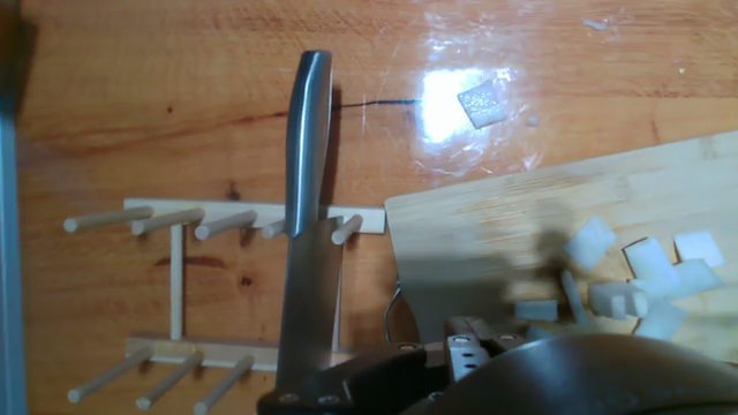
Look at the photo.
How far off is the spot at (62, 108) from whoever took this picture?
Roughly 44.2 centimetres

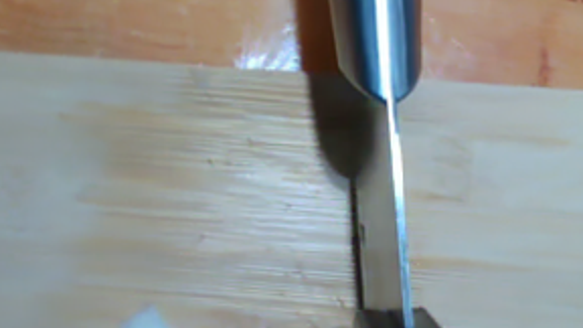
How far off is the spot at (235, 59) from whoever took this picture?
Roughly 29.6 centimetres

